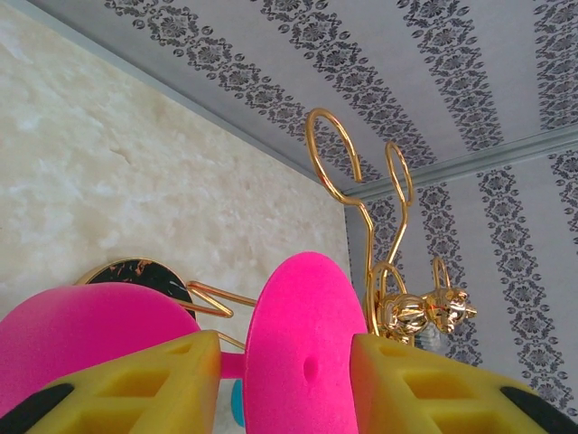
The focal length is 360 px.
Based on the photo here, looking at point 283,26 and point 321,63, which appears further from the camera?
point 321,63

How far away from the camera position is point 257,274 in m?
0.577

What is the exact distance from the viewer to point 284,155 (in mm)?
755

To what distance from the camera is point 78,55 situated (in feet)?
1.318

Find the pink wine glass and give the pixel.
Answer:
[298,334]

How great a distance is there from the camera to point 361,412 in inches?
3.22

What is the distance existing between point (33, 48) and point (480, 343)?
872 millimetres

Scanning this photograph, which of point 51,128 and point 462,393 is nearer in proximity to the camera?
point 462,393

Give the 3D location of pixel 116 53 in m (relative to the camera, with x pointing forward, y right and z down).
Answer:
(0.468, -0.221, -0.221)

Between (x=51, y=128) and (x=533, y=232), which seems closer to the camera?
(x=51, y=128)

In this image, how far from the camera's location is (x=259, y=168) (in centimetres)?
64.5

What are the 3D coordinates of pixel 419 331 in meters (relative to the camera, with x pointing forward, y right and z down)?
(0.206, 0.079, 0.065)

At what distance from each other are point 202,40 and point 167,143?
0.142 m

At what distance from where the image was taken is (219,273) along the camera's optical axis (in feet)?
1.661

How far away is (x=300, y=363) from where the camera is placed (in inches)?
4.14

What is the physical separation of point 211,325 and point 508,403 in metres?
0.451

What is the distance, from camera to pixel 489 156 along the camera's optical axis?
77.5 centimetres

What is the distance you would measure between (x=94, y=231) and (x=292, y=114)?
1.266ft
